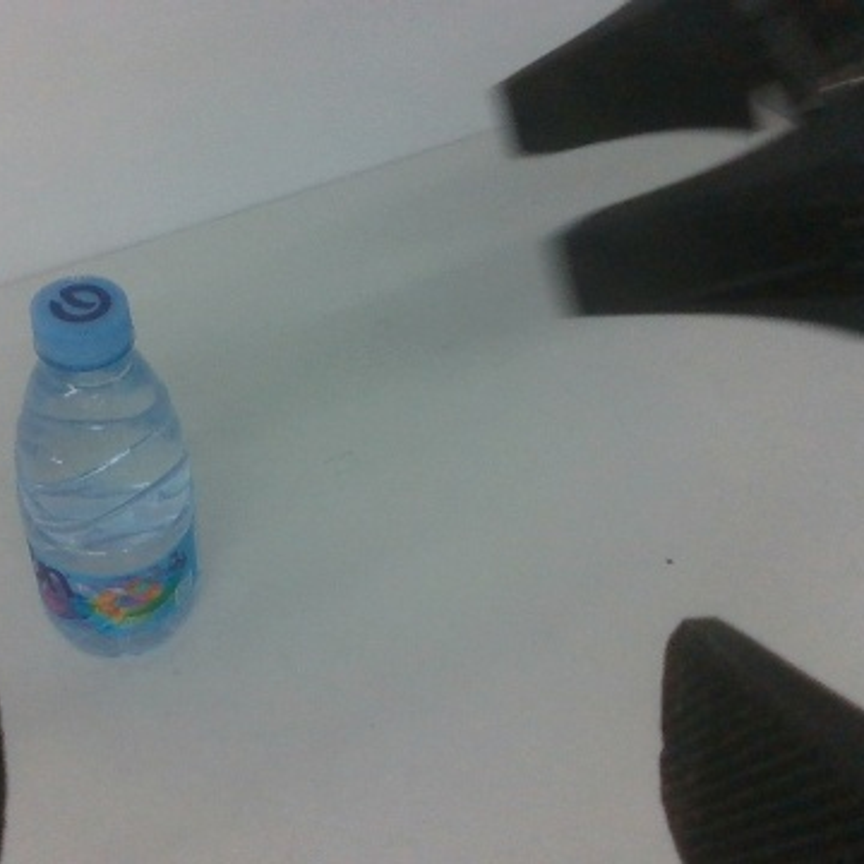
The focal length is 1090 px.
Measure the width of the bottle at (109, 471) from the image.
6.2 cm

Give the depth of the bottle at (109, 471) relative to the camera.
37.9 cm

